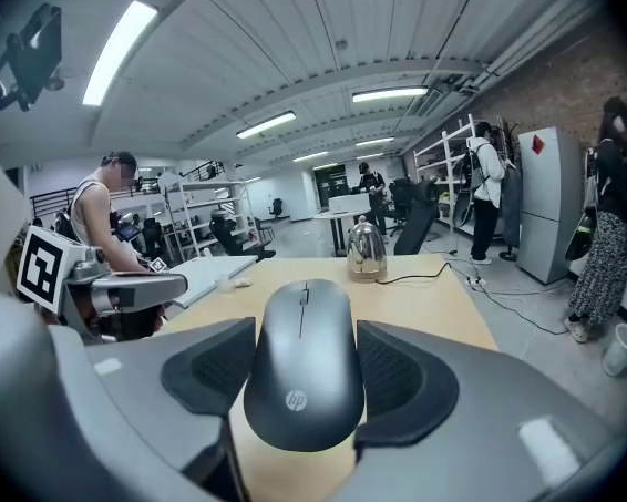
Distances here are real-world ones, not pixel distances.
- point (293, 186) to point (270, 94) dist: 317.0 cm
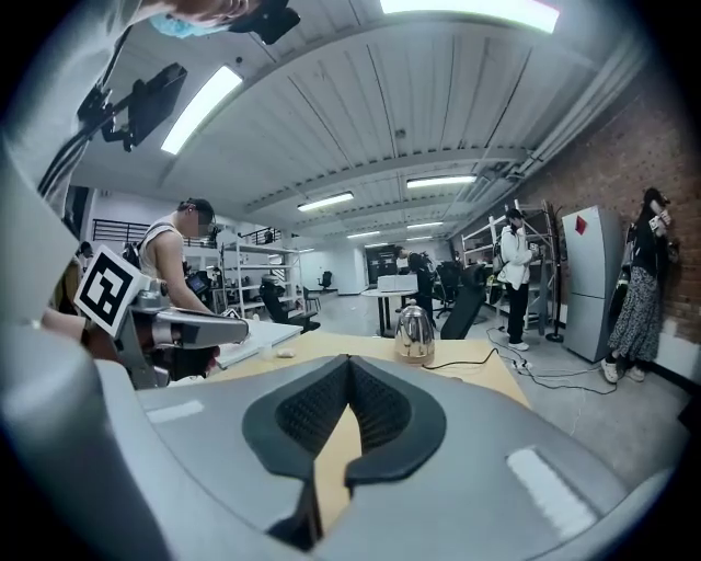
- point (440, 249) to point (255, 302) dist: 557.3 cm
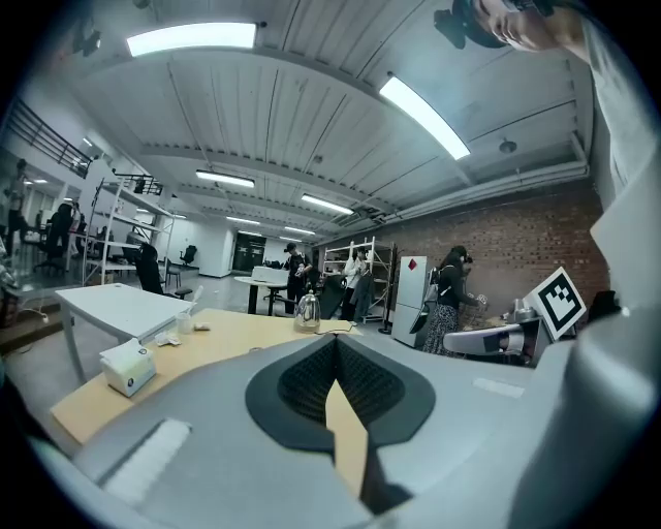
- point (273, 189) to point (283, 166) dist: 112.0 cm
